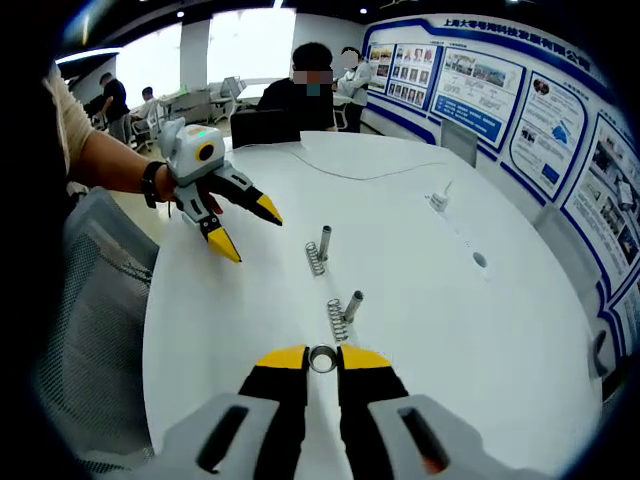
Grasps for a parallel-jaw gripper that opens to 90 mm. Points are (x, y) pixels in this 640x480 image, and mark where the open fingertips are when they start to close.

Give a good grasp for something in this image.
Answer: [[309, 252], [336, 237]]

